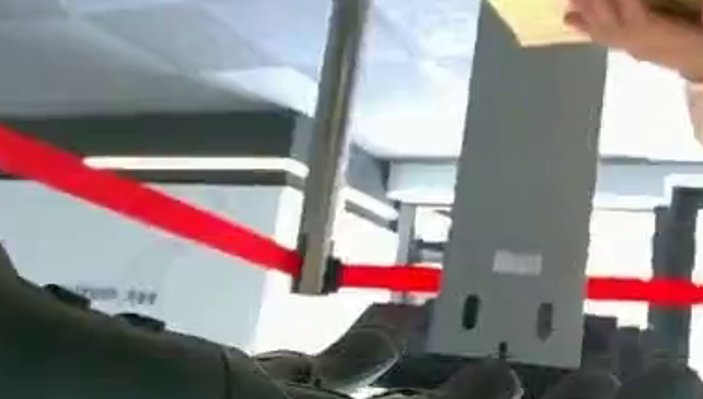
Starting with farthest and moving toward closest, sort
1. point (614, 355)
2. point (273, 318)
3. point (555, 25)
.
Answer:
point (273, 318)
point (614, 355)
point (555, 25)

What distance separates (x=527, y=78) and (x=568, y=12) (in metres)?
0.58

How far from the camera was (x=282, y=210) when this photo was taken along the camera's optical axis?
3021 mm

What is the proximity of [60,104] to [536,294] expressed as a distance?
114.27 inches

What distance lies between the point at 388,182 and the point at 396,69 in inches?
42.60

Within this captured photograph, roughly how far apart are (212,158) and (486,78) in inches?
86.02

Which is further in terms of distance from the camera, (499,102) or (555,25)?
(499,102)

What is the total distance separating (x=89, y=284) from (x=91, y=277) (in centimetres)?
2.8

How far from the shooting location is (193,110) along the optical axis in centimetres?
330.6

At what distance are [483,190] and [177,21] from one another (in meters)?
1.63

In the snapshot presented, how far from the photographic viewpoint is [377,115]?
3.04 metres

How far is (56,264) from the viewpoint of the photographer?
321.7 cm

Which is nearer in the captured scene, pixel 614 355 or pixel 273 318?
pixel 614 355

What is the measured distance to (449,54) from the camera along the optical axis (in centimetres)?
239.1

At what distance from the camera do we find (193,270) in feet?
9.83

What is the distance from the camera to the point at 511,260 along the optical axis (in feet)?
3.42

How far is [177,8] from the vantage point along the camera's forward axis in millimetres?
2395

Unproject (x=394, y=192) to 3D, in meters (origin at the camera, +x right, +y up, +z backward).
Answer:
(0.202, 0.033, -3.581)

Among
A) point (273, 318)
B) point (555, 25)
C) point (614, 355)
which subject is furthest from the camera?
point (273, 318)

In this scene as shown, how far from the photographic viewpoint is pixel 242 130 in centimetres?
320.8

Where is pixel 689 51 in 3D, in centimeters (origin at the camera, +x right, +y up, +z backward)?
(22.1, 9.7, -49.7)

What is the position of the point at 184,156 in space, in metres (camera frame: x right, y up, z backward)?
(-0.634, 0.168, -3.283)
